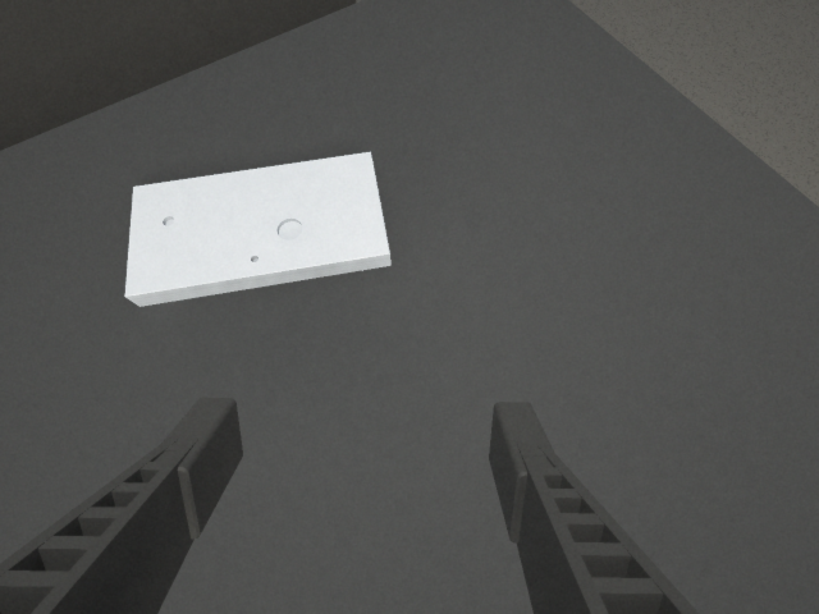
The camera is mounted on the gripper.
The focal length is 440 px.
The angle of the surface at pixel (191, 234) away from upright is 90°.
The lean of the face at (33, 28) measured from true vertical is 0°.
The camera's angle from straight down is 23°.
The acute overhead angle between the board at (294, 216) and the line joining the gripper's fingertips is 11°.
